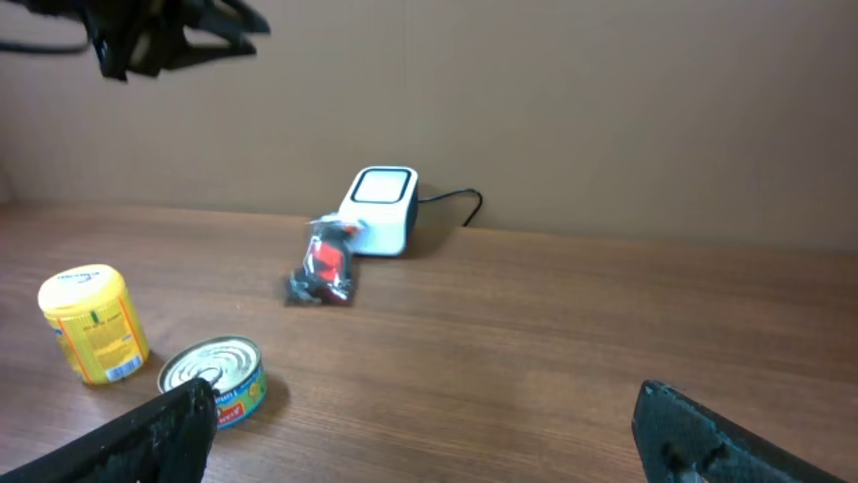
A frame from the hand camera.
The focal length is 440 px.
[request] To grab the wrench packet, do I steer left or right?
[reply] left
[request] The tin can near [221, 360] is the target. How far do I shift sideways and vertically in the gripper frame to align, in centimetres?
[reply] 16.3 centimetres to the left / 15.9 centimetres down
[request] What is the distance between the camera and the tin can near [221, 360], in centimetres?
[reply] 34.5 centimetres
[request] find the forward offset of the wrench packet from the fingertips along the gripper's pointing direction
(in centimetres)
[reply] 34.2 centimetres
